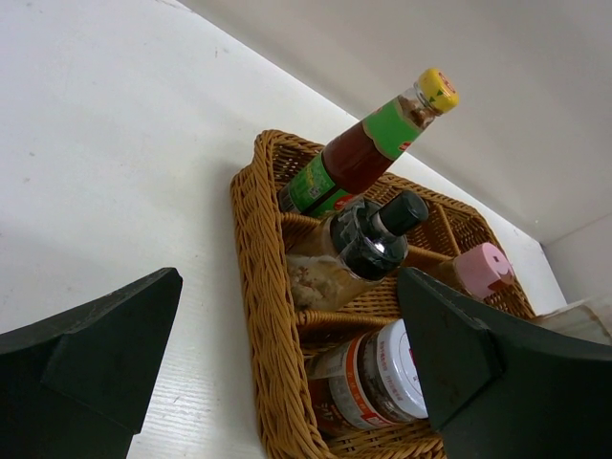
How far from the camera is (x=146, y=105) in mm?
362

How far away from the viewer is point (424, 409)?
21.9 centimetres

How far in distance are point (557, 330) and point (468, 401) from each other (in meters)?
0.299

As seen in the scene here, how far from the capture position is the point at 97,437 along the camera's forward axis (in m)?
0.091

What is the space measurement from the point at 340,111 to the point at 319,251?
0.392 meters

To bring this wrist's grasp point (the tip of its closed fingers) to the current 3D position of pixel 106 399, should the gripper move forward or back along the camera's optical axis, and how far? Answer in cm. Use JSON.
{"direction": "back", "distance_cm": 5.4}

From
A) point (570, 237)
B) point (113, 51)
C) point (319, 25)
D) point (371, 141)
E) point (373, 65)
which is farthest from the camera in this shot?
point (570, 237)

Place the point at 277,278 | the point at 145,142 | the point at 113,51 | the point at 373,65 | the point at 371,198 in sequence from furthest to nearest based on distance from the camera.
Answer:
the point at 373,65
the point at 371,198
the point at 113,51
the point at 145,142
the point at 277,278

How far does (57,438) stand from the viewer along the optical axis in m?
0.077

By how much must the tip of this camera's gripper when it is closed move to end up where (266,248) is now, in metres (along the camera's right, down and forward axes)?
(-0.019, -0.007, 0.127)

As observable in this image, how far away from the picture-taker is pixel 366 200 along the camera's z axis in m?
0.274

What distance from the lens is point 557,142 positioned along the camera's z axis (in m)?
0.670

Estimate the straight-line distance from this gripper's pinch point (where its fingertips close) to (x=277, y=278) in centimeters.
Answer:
11.2

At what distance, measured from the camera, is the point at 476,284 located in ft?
1.177

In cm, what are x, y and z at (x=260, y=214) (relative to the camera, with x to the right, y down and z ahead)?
(-3.0, -1.6, 29.4)

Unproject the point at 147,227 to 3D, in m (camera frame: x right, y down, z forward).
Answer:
(-0.120, -0.006, 0.294)

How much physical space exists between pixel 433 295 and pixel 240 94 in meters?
0.418

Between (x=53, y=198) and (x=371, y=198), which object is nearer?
(x=53, y=198)

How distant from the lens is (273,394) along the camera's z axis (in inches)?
9.81

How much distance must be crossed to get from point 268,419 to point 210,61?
1.352ft

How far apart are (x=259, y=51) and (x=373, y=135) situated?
35.4cm

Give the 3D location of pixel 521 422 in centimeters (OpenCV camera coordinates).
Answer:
(4.1, 3.5, 6.8)

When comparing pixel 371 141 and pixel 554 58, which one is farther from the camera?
pixel 554 58

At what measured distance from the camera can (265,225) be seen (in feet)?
0.927

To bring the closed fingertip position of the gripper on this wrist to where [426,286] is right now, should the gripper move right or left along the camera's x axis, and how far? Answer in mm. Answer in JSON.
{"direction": "right", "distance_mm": 46}

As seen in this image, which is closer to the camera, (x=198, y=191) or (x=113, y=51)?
(x=198, y=191)

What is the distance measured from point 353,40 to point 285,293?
451 millimetres
